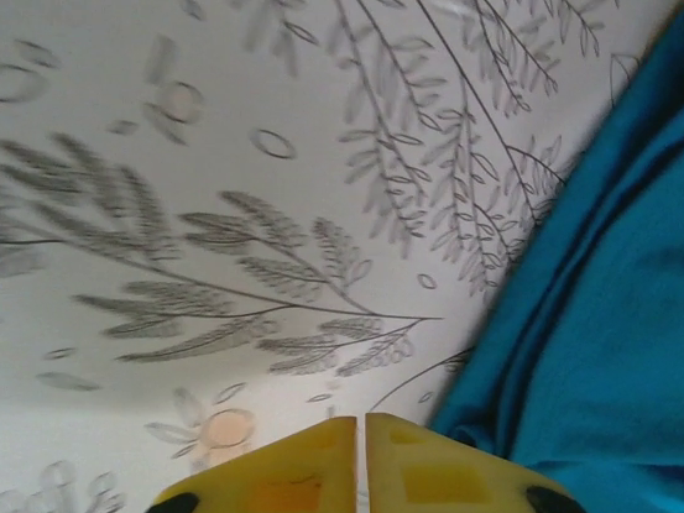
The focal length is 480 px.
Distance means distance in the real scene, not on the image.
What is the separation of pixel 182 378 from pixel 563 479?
0.400ft

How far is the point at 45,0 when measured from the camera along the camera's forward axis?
6.7 centimetres

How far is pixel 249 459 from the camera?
0.073 meters

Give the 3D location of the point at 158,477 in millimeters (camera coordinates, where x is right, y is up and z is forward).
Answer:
(-39, -47, 102)

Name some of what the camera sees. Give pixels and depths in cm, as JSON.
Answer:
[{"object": "blue inside-out t-shirt", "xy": [621, 312], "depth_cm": 12.7}]

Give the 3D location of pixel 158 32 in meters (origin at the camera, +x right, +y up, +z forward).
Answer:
(-0.028, 0.034, 0.073)

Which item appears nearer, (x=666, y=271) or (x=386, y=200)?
(x=386, y=200)

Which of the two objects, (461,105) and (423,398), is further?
(423,398)

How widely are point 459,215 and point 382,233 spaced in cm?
1.9

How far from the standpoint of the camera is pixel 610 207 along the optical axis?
0.380 ft

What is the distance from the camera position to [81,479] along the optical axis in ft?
0.312

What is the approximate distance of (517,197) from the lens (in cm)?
11.1

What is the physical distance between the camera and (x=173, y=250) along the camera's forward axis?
86 mm

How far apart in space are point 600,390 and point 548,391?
0.019 metres

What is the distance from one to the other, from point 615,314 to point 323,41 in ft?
0.339

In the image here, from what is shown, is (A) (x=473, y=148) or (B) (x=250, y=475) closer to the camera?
(B) (x=250, y=475)

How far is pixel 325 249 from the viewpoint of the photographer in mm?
97

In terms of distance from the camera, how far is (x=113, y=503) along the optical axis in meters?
0.100
